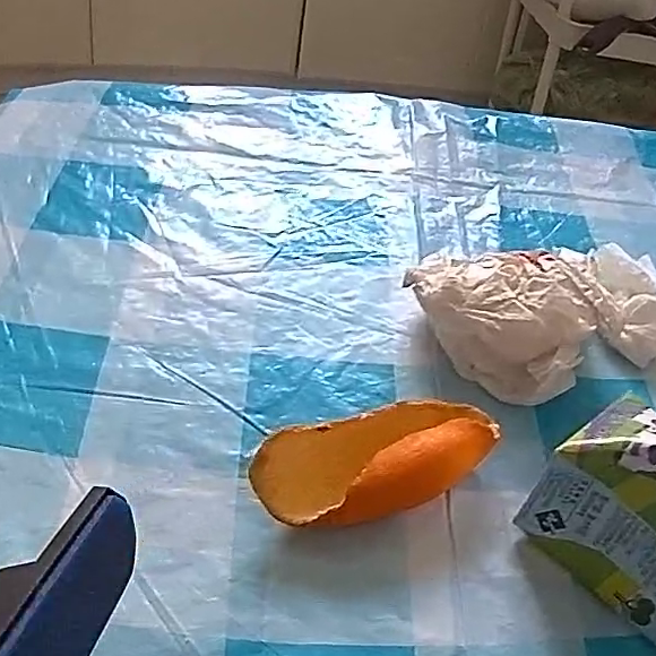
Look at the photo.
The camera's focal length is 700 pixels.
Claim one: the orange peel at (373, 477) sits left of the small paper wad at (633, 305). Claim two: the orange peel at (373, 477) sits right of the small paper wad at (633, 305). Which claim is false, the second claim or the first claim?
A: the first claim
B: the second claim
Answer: B
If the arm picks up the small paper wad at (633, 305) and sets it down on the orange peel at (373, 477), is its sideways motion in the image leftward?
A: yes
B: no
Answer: A
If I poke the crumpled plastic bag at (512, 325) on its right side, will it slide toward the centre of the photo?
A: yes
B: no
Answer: A
